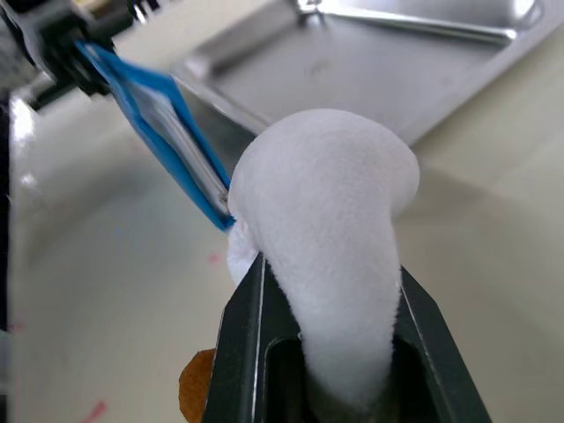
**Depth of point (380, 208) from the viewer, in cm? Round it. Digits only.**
6

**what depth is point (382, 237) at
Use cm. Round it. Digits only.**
6

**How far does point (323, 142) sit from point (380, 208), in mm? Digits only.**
17

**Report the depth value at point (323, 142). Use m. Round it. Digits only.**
0.07

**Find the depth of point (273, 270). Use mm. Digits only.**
66

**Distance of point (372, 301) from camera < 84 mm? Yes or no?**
yes

